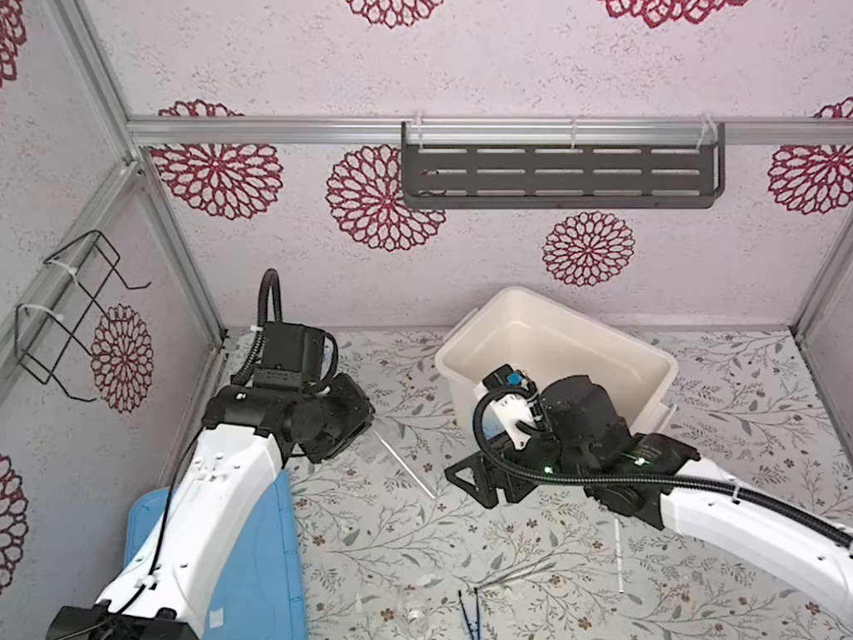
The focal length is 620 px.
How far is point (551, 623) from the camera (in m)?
0.873
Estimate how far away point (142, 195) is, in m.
1.009
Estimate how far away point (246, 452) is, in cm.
53.0
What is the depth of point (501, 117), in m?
0.947
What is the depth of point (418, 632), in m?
0.860
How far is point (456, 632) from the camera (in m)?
0.862
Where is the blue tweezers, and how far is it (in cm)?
(474, 625), 86.7 cm
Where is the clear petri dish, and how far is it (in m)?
(415, 617), 0.878 m
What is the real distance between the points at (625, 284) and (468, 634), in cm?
71.4
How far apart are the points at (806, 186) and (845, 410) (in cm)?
42.3
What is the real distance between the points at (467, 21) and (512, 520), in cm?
72.3
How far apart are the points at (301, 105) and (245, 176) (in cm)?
16.8
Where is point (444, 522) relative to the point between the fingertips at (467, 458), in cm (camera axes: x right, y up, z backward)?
-4.1, -12.2, -19.0
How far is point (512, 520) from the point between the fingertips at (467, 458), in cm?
23.2
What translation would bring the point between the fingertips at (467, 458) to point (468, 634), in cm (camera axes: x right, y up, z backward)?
-0.1, -25.2, -7.3
